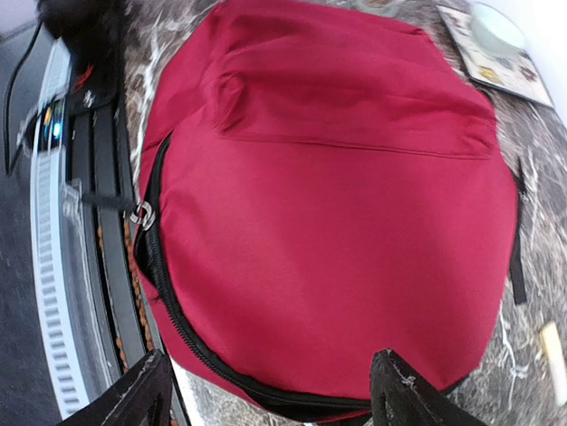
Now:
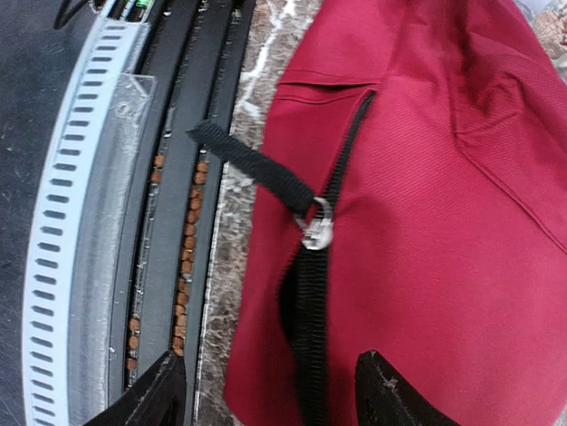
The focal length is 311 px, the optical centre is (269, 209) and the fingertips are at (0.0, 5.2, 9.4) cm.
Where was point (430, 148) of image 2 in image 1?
[203, 146]
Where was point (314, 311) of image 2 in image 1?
[156, 263]
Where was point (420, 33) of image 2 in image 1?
[205, 71]
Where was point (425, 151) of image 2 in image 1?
[200, 150]
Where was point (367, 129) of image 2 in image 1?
[168, 156]
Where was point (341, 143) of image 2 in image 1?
[151, 171]
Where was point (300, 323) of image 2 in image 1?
[154, 274]
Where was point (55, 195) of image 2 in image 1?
[45, 278]
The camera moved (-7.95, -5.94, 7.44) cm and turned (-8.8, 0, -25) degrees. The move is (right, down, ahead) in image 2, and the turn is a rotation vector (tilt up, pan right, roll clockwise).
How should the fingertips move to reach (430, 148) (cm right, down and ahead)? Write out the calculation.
Match in image 1: (203, 146)
Lens distortion: too large to triangulate
Depth by eye ≈ 11.1 cm
Right of the camera ≈ 6.4 cm
Down from the camera ≈ -2.5 cm
Offset = (right, down, depth) − fingertips = (6.4, -2.5, 11.1) − (0.0, 5.2, 9.4) = (6.4, -7.7, 1.7) cm
Between the fingers? no
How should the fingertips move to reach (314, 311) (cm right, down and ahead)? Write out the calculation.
Match in image 1: (156, 263)
Lens distortion: too large to triangulate
Depth by eye ≈ 9.6 cm
Right of the camera ≈ 1.5 cm
Down from the camera ≈ 3.3 cm
Offset = (right, down, depth) − fingertips = (1.5, 3.3, 9.6) − (0.0, 5.2, 9.4) = (1.5, -1.9, 0.2) cm
Between the fingers? maybe
